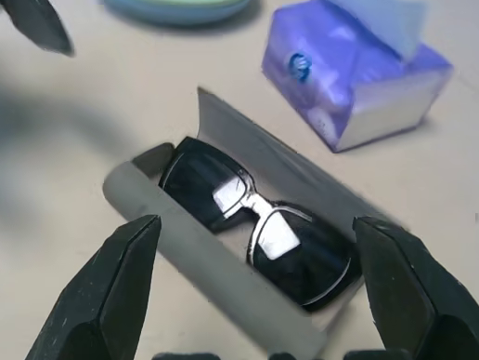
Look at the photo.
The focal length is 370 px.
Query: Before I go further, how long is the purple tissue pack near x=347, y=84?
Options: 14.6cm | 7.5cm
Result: 14.6cm
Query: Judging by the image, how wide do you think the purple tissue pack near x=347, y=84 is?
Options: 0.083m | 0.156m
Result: 0.083m
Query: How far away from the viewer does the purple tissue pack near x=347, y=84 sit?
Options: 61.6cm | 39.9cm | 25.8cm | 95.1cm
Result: 25.8cm
